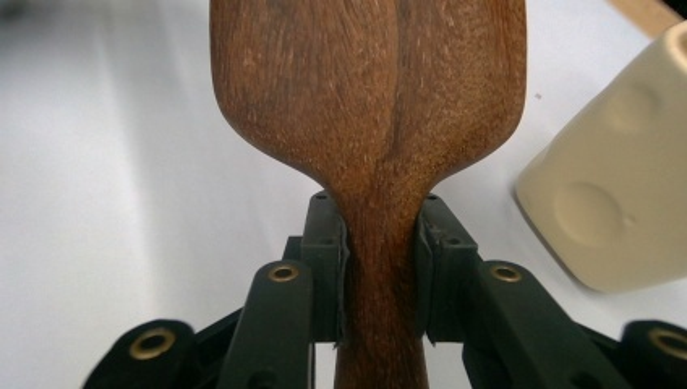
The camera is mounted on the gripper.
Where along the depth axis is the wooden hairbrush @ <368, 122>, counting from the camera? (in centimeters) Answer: 7.1cm
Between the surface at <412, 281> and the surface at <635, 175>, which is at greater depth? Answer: the surface at <635, 175>
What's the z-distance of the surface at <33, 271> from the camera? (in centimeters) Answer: 17.2cm
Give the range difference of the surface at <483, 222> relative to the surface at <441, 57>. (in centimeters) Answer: 13.5cm
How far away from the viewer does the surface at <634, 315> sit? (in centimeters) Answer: 18.6cm
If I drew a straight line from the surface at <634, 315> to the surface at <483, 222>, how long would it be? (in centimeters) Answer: 9.0cm
